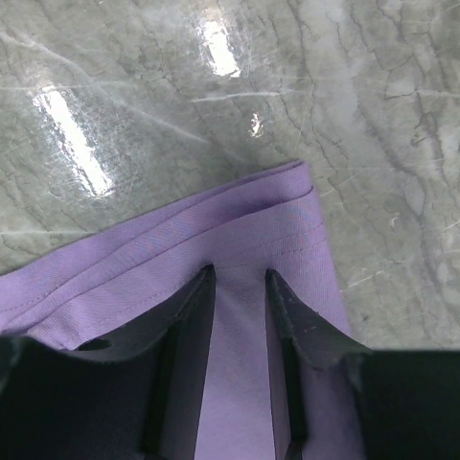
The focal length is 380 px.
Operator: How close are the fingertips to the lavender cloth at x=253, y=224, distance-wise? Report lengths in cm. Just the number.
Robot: 2.2
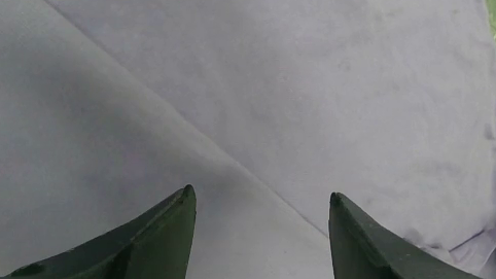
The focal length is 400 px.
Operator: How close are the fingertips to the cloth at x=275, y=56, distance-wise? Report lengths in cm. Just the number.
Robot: 9.9
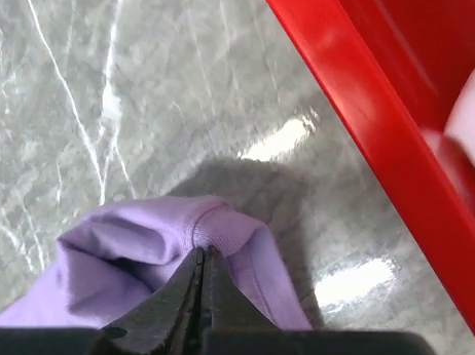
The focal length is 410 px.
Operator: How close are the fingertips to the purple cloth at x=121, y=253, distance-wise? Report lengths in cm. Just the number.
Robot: 5.2
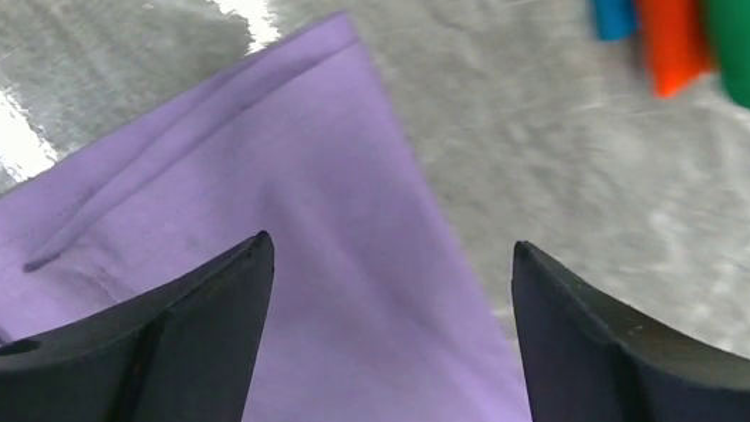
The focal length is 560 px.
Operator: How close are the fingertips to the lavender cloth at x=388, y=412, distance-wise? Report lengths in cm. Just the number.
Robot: 12.1
